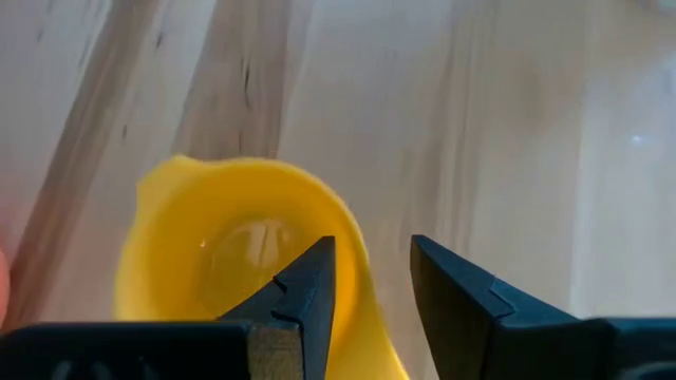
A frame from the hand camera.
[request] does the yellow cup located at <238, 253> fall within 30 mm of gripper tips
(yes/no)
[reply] No.
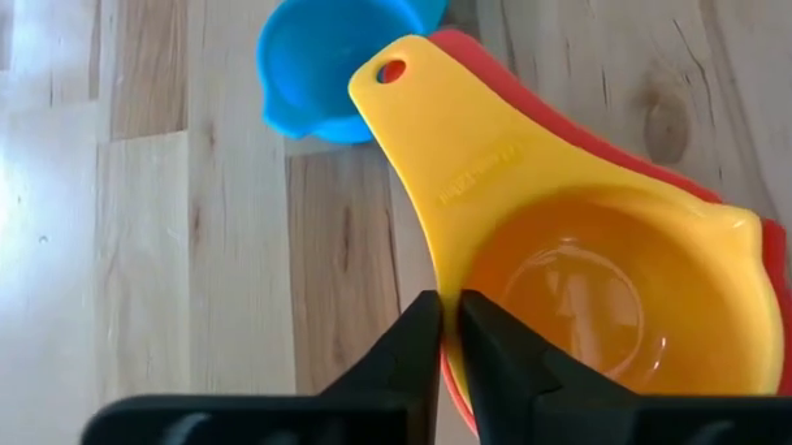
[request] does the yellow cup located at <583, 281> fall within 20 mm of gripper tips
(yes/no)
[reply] No.
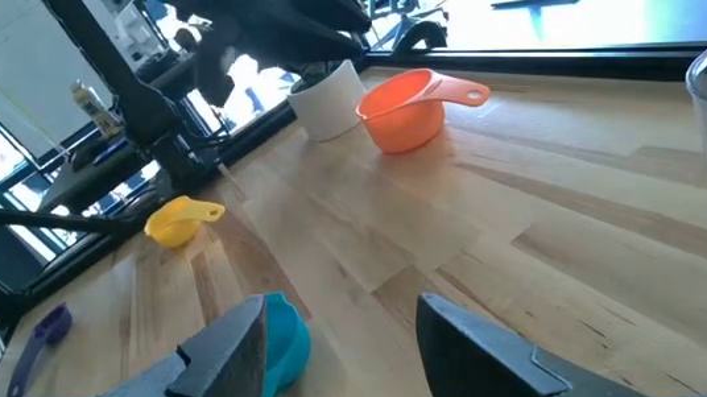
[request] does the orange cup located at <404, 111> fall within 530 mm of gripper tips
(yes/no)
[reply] Yes.
